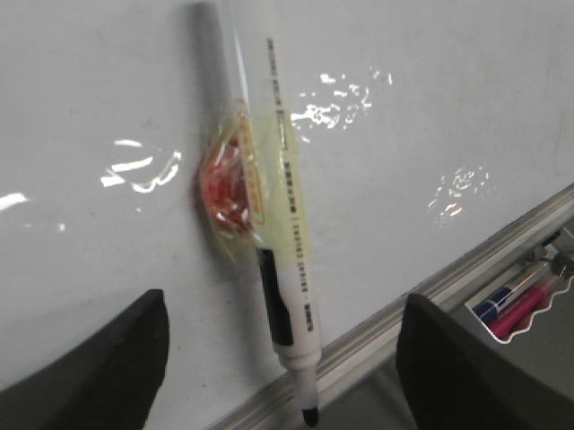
How far is the marker seen at (x=262, y=121) from where the picture was taken in meters? Use a full sentence.
The camera sees the marker seen at (x=262, y=121) at a depth of 0.124 meters.
How far do I shift left or right to line up with the marker seen at (x=262, y=121) in meters? Use a full sentence.
The side-to-side move that centers the gripper on the marker seen at (x=262, y=121) is 0.006 meters to the left.
